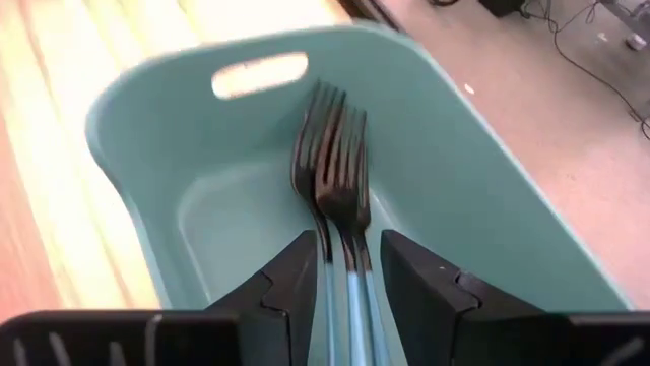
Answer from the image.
**Before approaching the teal plastic tray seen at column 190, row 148, how far must I move horizontally and vertically to be lined up?
A: 8 centimeters right, then 2 centimeters up
B: 8 centimeters left, then 2 centimeters up**
B

**Tell me how much farther the gripper must advance to line up with the teal plastic tray.
A: 6 centimeters
B: 3 centimeters**
A

